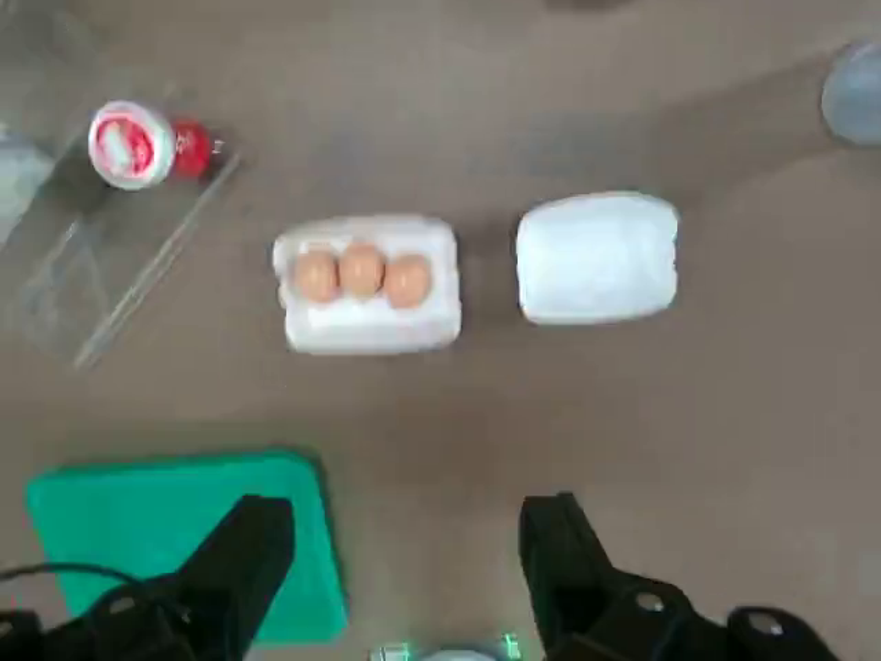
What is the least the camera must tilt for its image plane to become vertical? 72 degrees.
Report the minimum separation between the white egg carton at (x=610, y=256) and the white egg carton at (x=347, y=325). 6 centimetres.
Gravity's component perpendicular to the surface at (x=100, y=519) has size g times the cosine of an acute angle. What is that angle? 3 degrees.
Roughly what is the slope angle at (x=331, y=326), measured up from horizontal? 14 degrees.
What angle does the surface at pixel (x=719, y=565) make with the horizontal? 0 degrees.
